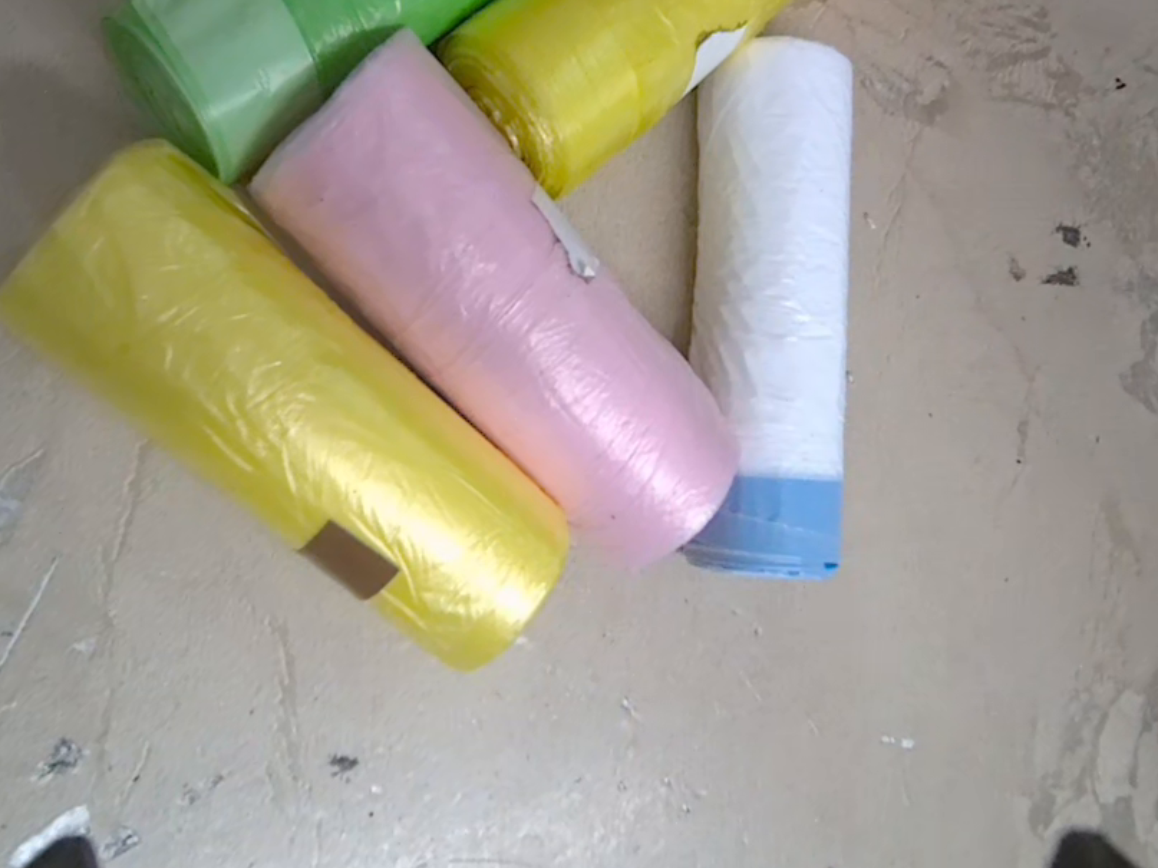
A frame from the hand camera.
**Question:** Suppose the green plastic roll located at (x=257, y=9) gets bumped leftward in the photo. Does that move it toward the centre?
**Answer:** no

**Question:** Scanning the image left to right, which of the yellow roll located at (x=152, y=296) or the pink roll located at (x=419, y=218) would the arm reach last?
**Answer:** the pink roll

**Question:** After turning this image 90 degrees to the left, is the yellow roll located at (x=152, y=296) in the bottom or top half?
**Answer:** bottom

